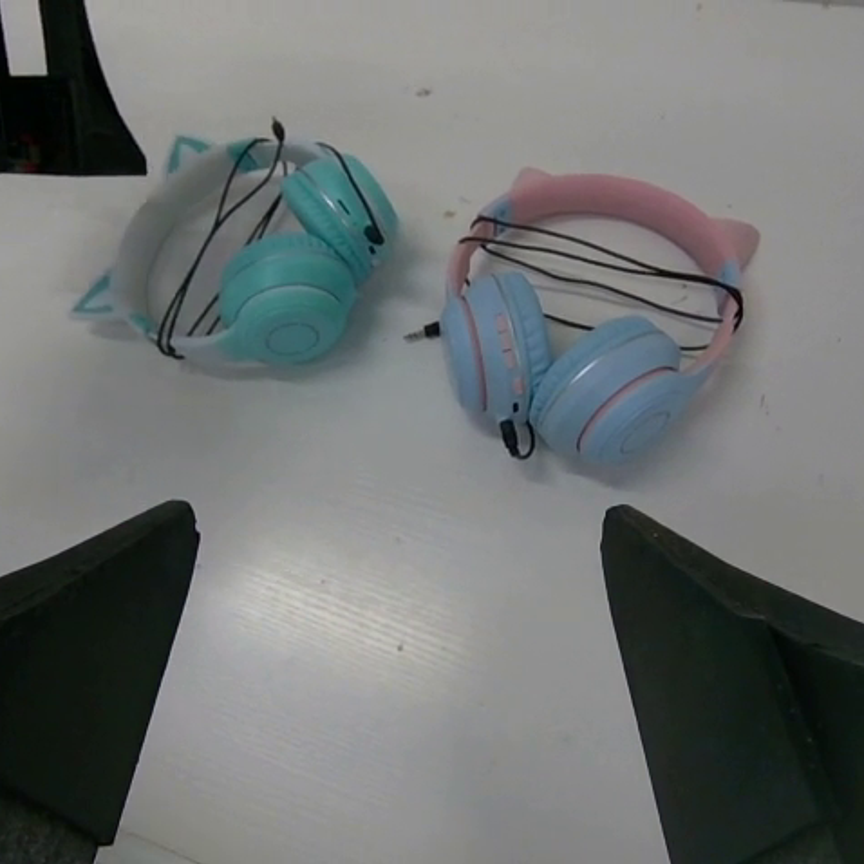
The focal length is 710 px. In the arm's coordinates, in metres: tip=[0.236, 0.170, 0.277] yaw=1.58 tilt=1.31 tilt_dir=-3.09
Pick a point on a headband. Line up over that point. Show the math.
Headband: pixel (722, 244)
Spot straight below the gripper: (495, 667)
Error right in the image: about 0.151 m
Error up in the image: about 0.244 m
Image right, in the arm's axes = (cos(yaw), sin(yaw)) = (cos(1.58), sin(1.58)) = (-0.009, 1.000)
Image up, in the arm's axes = (-sin(yaw), cos(yaw)) = (-1.000, -0.009)
Move = error right * image right + error up * image up = 0.151 * (-0.009, 1.000) + 0.244 * (-1.000, -0.009) = (-0.245, 0.149) m
Target = tip + move = (0.236, 0.170) + (-0.245, 0.149) = (-0.009, 0.319) m
Distance to move = sqrt((-0.245)^2 + 0.149^2) = 0.287 m
Already lined up (within 0.02 m)? 0.287 >= 0.02, so no
